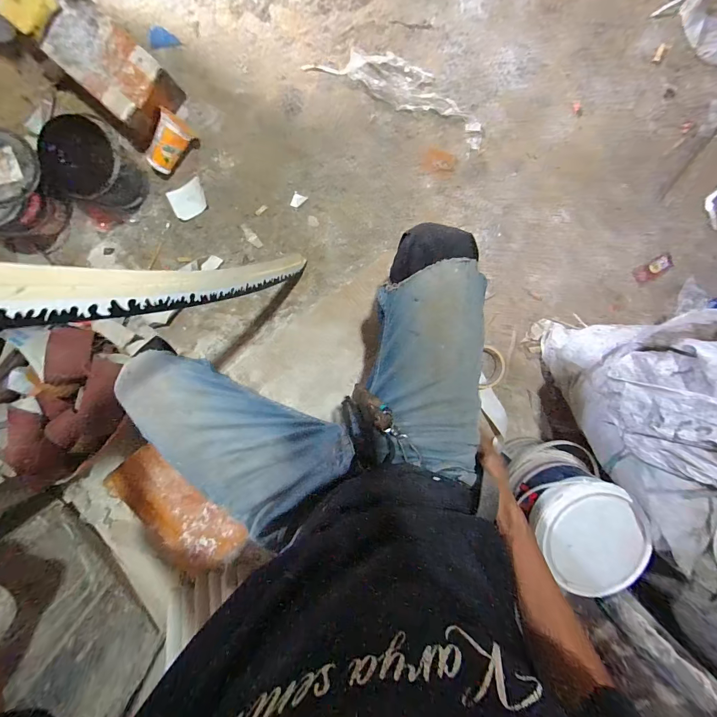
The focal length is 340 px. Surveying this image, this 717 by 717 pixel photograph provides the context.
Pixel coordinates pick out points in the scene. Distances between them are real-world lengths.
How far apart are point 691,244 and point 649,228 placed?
5.15 inches

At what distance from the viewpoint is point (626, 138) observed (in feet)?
2.33

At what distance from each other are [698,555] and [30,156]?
4.086 ft

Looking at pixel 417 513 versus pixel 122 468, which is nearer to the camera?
pixel 417 513

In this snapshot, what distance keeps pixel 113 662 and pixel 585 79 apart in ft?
4.85

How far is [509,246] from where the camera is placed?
731mm

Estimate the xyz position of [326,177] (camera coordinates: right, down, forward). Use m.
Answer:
(-0.065, -0.369, 0.697)

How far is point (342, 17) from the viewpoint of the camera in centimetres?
66.1

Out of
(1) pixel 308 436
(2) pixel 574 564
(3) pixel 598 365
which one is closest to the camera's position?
(1) pixel 308 436

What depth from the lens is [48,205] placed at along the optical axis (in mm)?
666

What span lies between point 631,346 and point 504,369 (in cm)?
22.5

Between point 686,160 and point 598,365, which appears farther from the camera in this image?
point 686,160

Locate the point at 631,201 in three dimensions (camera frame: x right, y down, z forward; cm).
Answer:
(58.3, -33.4, 72.9)

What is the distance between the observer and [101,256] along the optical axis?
2.329 feet

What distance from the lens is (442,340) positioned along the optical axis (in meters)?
0.45

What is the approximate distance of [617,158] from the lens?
0.72 meters

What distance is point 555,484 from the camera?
578 mm

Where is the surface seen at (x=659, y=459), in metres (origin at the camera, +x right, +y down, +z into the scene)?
(0.424, 0.142, 0.481)

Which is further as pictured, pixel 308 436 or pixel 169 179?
pixel 169 179

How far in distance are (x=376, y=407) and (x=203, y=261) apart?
48.1cm

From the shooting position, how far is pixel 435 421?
471 mm

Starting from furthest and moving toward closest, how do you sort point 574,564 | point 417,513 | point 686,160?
point 686,160 → point 574,564 → point 417,513

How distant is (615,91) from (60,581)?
1453mm
